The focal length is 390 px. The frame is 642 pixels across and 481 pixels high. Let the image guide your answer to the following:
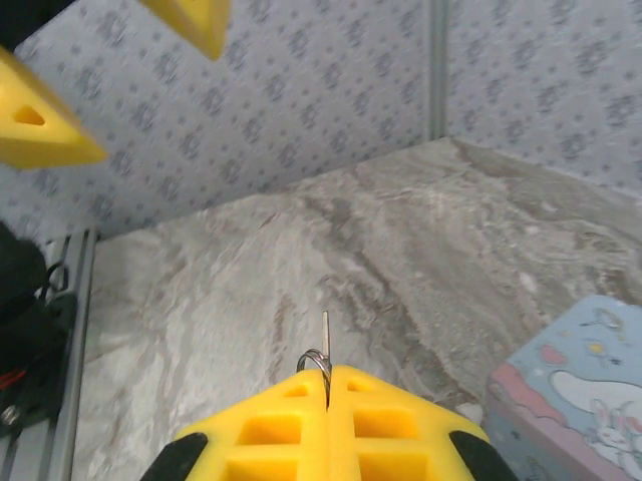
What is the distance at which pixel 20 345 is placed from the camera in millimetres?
379

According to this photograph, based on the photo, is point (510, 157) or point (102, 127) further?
point (510, 157)

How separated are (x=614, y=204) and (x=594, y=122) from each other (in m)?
0.141

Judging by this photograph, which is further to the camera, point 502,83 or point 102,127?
point 502,83

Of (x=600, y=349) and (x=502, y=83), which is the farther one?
(x=502, y=83)

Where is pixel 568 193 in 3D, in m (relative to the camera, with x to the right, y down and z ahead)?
(0.355, -0.068, 0.561)

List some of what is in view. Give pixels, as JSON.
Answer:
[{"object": "key", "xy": [326, 334]}]

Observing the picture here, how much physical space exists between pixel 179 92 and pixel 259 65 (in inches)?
5.76

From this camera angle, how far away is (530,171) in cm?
63.8

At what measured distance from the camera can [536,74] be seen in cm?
64.0

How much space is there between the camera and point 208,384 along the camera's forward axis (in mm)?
356

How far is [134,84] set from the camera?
61.9 cm

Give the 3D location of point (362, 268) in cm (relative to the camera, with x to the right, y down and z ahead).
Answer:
(4.9, 3.3, 47.7)

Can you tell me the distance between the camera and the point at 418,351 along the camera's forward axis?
0.356 meters

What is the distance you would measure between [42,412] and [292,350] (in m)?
0.228

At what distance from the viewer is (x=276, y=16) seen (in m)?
0.663

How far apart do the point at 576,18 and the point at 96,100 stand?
0.725 metres

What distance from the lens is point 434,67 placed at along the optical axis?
81.4 cm
